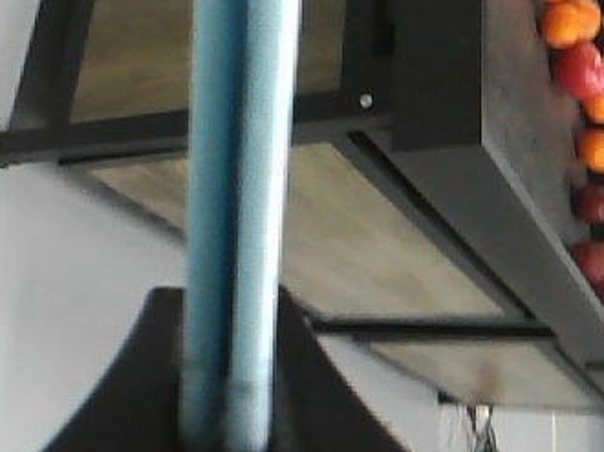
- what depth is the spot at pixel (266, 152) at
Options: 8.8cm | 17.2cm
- 8.8cm
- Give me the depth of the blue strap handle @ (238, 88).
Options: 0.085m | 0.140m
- 0.085m
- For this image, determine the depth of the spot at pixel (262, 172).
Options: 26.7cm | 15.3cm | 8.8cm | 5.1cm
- 8.8cm
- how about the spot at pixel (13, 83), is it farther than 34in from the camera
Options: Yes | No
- Yes
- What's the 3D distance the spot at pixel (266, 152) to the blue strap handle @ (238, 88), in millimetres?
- 7mm
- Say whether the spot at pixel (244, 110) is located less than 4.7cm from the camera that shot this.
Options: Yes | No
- No
